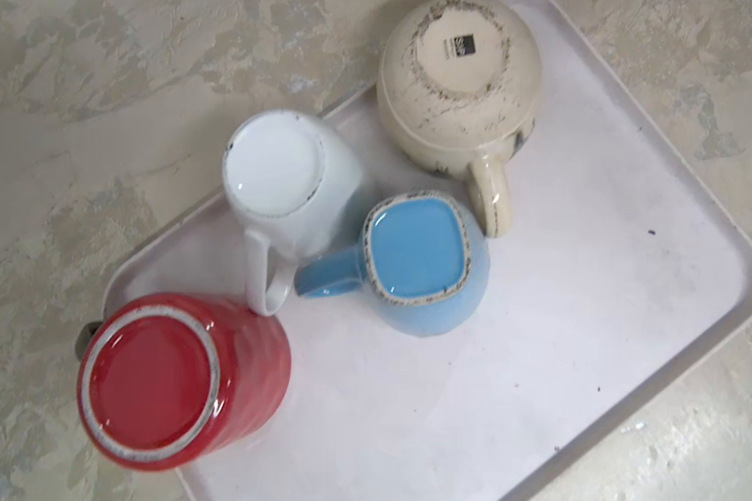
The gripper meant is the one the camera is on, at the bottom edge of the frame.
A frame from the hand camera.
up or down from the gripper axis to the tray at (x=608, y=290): down
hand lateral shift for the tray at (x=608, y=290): right by 12.2 cm
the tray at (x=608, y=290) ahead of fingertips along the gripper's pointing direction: 19.5 cm
